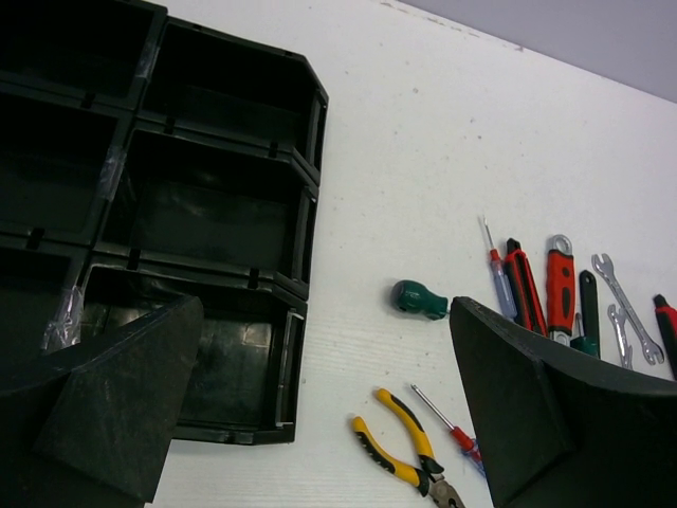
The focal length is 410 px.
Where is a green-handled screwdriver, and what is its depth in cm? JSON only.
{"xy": [409, 296], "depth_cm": 41.4}
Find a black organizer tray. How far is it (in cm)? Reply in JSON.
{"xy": [243, 385], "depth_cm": 36.6}
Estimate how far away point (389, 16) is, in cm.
57.9
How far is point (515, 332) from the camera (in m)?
0.105
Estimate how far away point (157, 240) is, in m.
0.384
